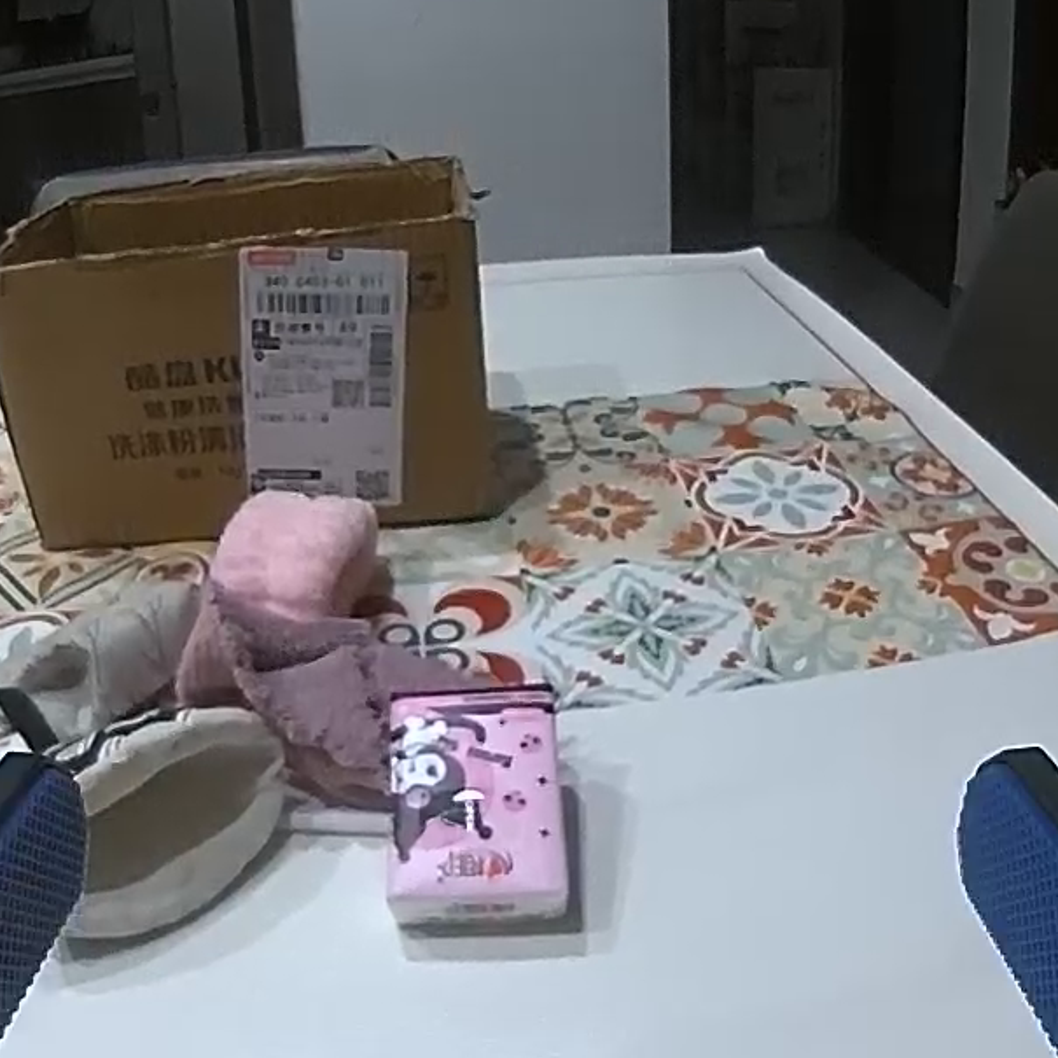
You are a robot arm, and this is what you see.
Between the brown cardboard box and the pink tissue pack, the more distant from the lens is the brown cardboard box.
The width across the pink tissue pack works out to 49 mm.
